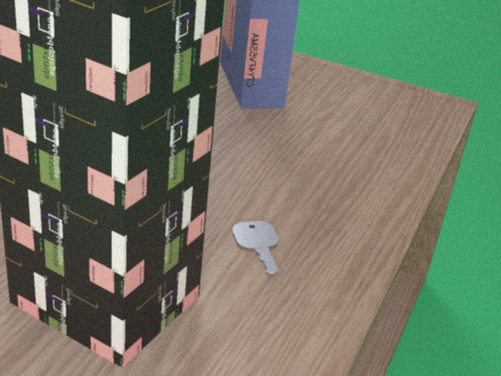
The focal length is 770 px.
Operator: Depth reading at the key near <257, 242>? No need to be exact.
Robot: approx. 19 inches
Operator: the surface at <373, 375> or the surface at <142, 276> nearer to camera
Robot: the surface at <142, 276>
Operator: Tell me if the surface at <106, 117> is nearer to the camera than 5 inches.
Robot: no
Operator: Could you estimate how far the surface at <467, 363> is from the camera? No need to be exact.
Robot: approx. 28 inches
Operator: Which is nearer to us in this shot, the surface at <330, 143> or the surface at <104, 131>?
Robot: the surface at <104, 131>
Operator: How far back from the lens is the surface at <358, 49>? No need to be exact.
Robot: approx. 51 inches
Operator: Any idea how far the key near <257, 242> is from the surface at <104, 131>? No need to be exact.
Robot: approx. 7 inches
